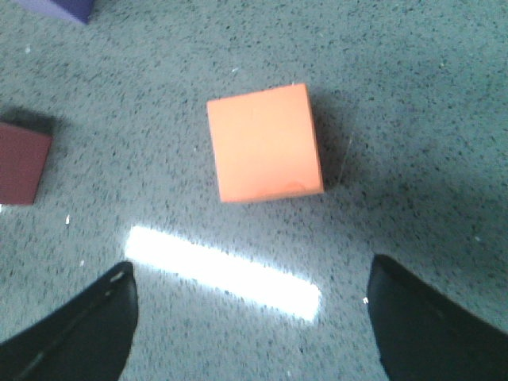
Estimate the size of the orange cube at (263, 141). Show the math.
True span ~ 6.2 cm
Edge pixels: (257, 92), (272, 198)
Span in the image = sqrt((272 - 257)**2 + (198 - 92)**2) = 107 px
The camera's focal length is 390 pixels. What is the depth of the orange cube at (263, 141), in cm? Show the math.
Depth = focal length * true span / span in the image = 390 * 6.2 / 107 = 22.6 cm
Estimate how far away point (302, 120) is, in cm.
22.1
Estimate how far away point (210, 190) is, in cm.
29.2
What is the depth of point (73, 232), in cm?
31.1
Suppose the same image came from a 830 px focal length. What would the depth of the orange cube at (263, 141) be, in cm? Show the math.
Depth = focal length * true span / span in the image = 830 * 6.2 / 107 = 48.1 cm
